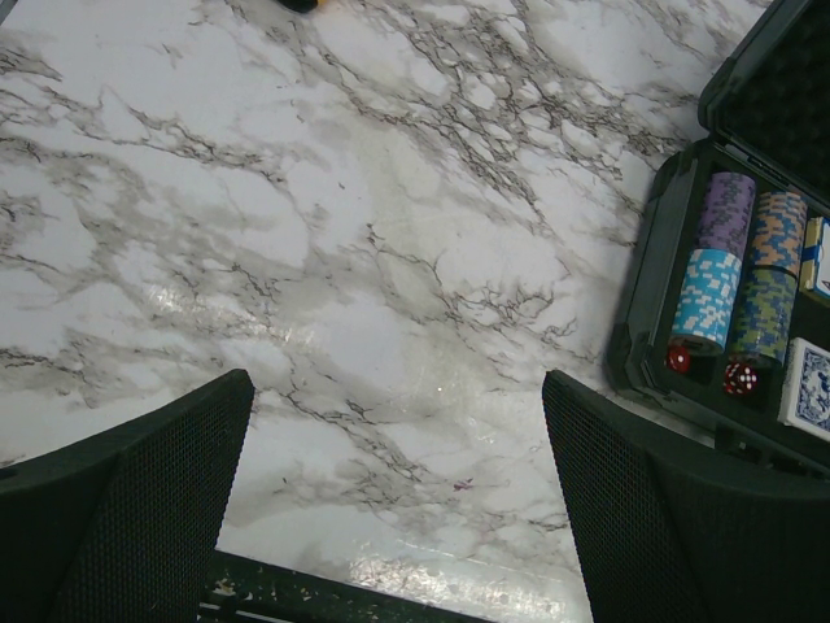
Input: how far r the fingers from the blue-backed card deck at [806, 399]
Output: ~358 mm
Input: To center the gripper on the foam-lined lid at [765, 103], go left or right?
Output: right
Input: find the forward offset of the foam-lined lid at [765, 103] from the fingertips along the tool axis
Output: ~302 mm
